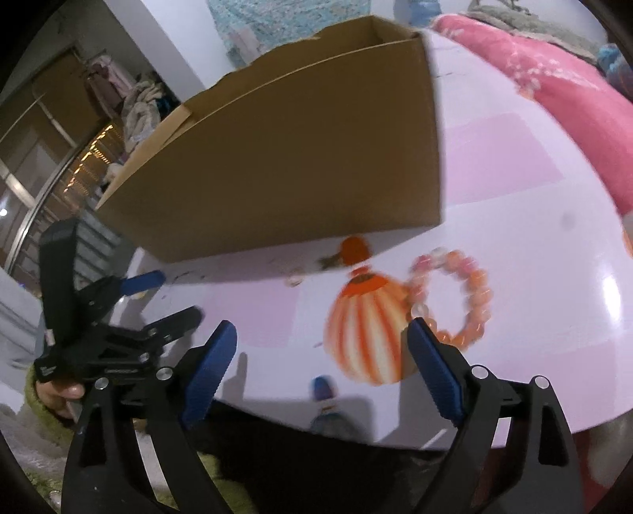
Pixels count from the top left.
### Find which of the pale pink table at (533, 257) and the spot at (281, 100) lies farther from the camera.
pale pink table at (533, 257)

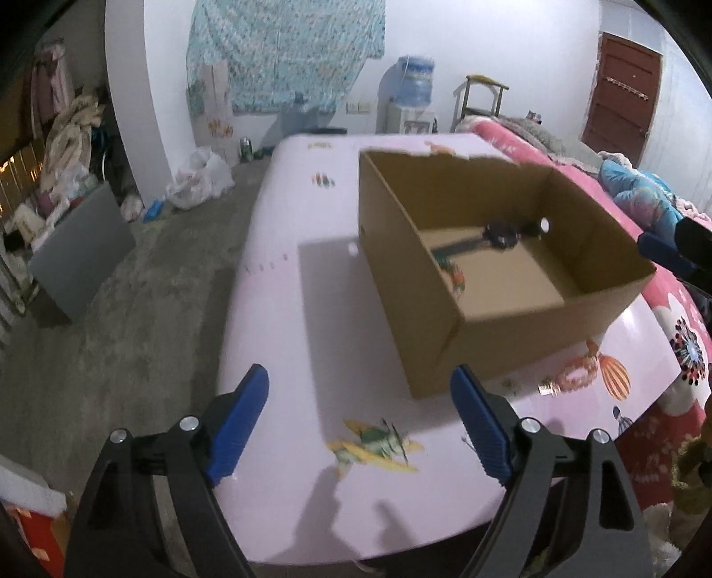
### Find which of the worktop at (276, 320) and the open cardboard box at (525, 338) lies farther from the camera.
worktop

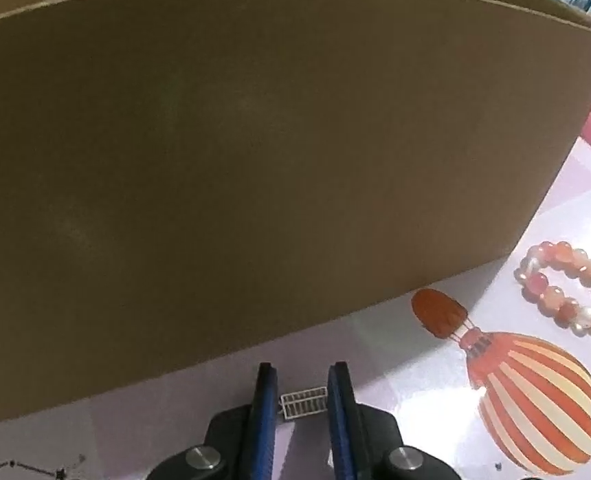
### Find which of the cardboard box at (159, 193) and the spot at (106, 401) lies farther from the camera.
spot at (106, 401)

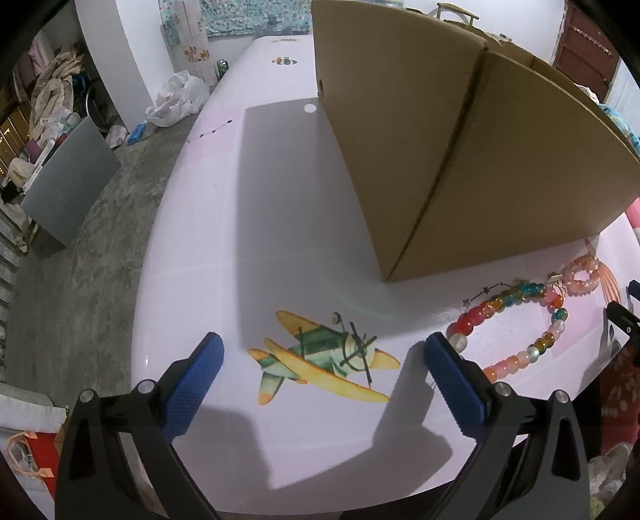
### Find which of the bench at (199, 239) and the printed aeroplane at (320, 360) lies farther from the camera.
bench

